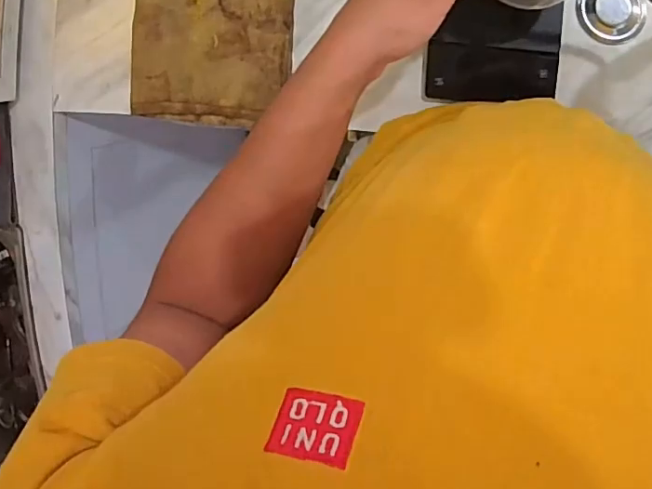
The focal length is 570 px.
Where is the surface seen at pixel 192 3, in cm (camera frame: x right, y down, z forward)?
(-15.6, -26.4, 59.2)

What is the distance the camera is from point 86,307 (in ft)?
2.717

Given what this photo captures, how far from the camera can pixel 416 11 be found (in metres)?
0.355

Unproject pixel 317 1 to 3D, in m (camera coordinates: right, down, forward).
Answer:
(-0.014, -0.252, 0.560)

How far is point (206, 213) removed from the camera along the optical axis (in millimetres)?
393

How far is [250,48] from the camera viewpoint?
1.939ft

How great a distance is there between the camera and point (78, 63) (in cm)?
65.8

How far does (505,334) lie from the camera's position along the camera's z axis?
8.28 inches

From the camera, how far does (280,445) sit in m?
0.179

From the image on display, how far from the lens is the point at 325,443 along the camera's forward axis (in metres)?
0.177

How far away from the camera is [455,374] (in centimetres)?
19.6
